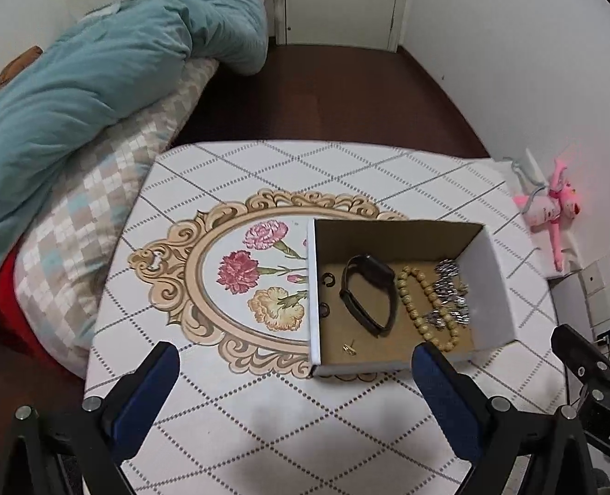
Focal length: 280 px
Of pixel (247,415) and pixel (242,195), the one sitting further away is pixel (242,195).
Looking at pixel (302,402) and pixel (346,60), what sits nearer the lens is pixel (302,402).
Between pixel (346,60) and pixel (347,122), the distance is 82.7 cm.
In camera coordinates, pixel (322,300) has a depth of 26.7 cm.
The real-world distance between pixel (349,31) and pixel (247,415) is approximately 231.1 cm.
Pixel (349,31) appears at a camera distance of 164.7 cm.
